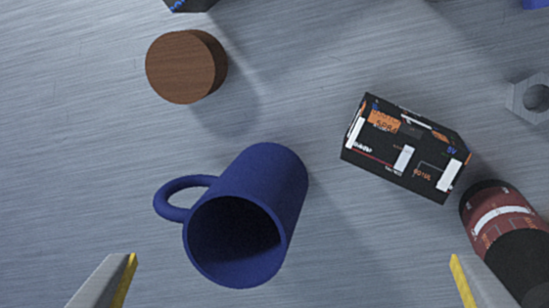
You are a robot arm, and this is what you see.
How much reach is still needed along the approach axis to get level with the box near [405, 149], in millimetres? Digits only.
152
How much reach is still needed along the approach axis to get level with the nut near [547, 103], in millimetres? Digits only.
186
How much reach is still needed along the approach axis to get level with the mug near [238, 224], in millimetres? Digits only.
167
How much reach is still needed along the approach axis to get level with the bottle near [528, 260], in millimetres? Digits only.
84
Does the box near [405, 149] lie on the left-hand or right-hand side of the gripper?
right
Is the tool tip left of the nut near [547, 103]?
Yes.
